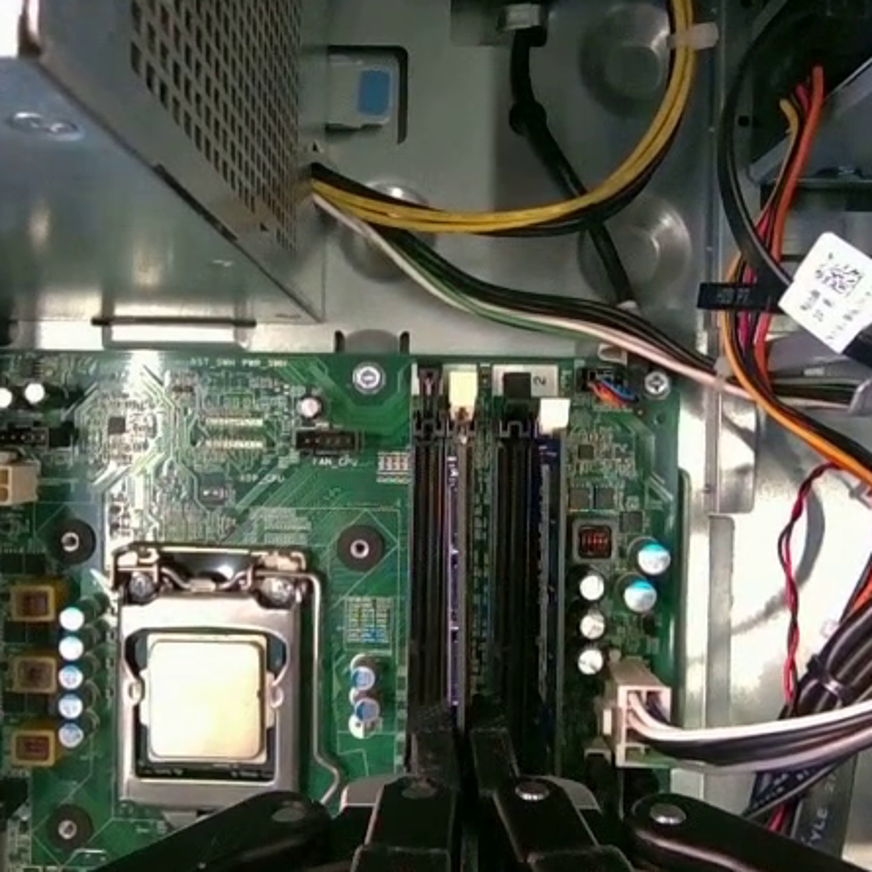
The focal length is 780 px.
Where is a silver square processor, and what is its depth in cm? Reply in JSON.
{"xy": [204, 708], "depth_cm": 19.3}
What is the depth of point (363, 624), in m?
0.197
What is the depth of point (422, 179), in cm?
20.7
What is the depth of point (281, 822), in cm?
10.2
